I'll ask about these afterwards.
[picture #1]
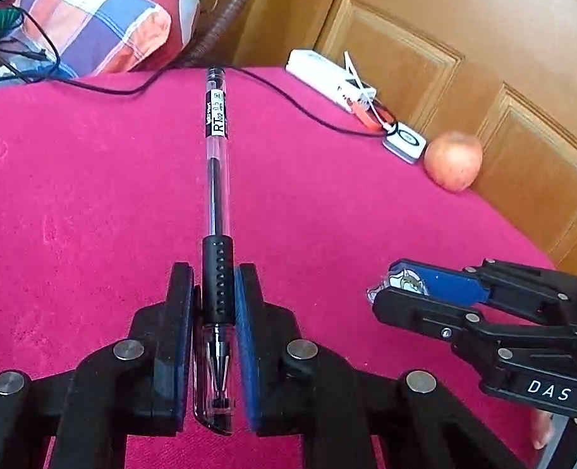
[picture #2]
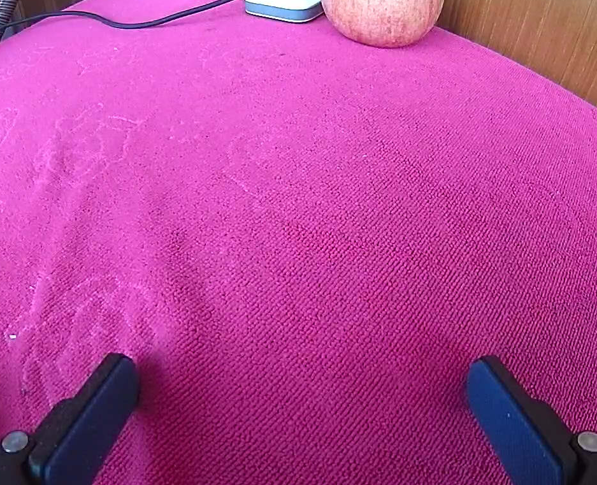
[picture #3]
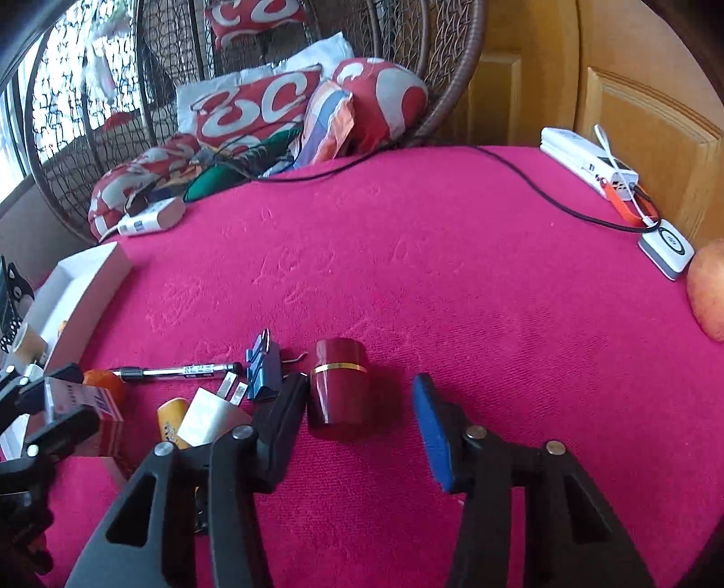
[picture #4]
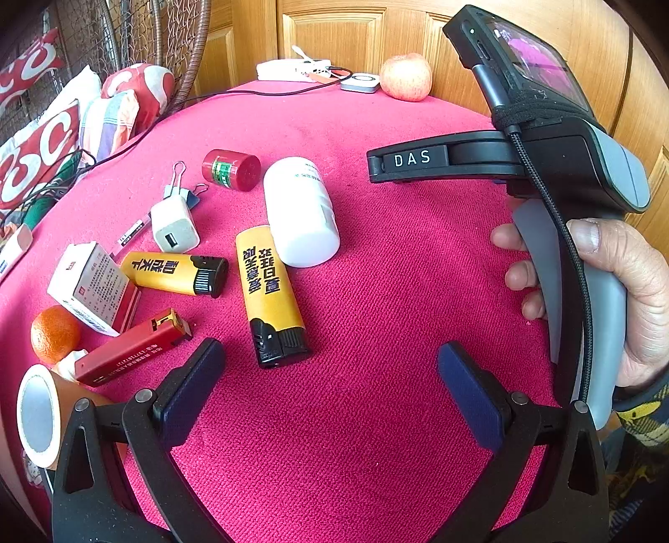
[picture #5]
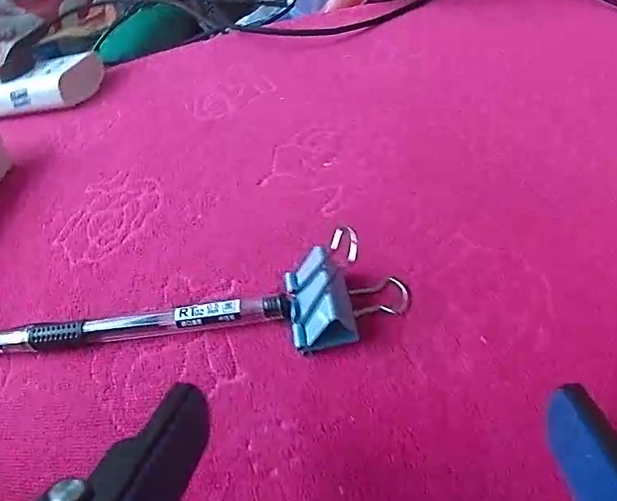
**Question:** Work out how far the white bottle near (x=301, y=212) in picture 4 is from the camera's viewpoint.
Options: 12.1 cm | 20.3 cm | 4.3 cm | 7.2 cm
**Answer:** 12.1 cm

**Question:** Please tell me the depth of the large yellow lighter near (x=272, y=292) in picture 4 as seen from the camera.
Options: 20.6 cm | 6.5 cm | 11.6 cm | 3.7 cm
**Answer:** 11.6 cm

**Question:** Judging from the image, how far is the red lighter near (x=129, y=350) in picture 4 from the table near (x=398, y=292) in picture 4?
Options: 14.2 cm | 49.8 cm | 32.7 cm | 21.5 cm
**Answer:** 14.2 cm

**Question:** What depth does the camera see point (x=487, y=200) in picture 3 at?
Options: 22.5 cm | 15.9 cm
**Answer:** 22.5 cm

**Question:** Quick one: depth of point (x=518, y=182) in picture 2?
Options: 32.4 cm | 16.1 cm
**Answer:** 16.1 cm

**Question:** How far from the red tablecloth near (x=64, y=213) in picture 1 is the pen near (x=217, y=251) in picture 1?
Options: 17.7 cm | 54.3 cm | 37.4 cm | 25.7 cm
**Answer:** 17.7 cm

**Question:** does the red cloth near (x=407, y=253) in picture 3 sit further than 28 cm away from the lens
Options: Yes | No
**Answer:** No

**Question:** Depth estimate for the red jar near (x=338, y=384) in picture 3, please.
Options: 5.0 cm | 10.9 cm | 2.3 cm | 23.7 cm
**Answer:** 10.9 cm

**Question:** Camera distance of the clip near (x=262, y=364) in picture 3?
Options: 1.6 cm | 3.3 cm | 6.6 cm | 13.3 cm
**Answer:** 13.3 cm

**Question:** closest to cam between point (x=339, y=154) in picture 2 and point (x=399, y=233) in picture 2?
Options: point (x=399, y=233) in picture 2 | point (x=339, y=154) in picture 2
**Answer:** point (x=399, y=233) in picture 2

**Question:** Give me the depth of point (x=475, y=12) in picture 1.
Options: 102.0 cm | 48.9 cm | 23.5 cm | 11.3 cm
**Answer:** 48.9 cm

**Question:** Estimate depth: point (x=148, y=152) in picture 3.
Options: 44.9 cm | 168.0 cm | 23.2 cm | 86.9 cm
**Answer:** 44.9 cm

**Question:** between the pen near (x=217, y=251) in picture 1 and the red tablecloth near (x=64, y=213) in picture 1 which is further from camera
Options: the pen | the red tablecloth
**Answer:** the red tablecloth

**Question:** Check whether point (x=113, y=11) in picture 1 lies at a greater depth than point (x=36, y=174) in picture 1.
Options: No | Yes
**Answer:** Yes

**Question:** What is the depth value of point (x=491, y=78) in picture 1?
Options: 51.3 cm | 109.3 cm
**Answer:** 51.3 cm

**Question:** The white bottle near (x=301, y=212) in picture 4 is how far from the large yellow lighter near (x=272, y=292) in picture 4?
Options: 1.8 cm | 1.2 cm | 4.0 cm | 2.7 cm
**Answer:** 4.0 cm

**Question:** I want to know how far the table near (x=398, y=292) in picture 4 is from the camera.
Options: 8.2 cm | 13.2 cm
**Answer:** 13.2 cm

